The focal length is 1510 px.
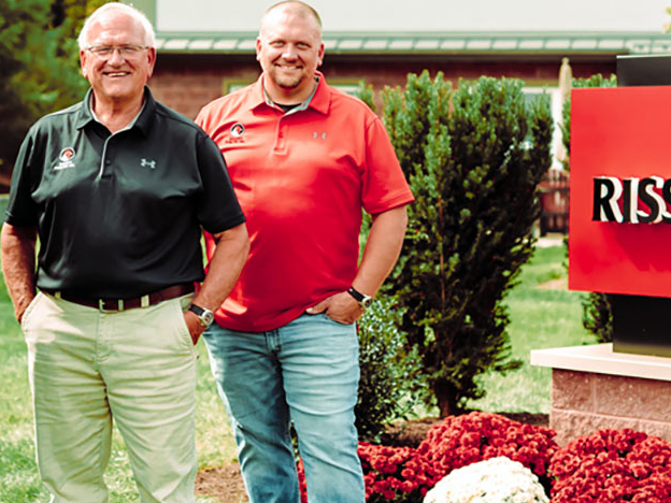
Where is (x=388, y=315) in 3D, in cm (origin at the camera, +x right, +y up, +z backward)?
(25, -30, -707)

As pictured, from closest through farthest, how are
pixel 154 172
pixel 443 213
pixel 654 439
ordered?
pixel 154 172, pixel 654 439, pixel 443 213

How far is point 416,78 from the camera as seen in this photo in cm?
765

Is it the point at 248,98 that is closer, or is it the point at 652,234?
the point at 248,98

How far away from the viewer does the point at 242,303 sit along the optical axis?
15.1ft

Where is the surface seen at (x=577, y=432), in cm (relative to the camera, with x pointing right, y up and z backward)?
(105, -78, -659)

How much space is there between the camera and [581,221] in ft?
21.8

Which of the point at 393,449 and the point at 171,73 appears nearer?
the point at 393,449

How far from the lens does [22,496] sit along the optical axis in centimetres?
647

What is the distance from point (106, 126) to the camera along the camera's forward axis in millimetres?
4208

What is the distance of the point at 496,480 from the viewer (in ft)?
19.2

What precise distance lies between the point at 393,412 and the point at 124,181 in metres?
3.28

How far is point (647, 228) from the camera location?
6.44 m

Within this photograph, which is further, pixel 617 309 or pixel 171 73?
pixel 171 73

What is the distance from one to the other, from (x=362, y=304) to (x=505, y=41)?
13721 mm

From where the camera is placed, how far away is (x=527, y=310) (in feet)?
44.0

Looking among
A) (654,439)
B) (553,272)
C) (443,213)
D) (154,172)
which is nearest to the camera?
(154,172)

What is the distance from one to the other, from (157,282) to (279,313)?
55 cm

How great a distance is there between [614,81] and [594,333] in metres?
1.29

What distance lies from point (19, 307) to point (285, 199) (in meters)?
0.85

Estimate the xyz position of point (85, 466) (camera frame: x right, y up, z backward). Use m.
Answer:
(-0.72, -0.62, -4.32)

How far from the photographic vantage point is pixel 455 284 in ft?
25.0

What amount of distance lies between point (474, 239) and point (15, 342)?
535cm
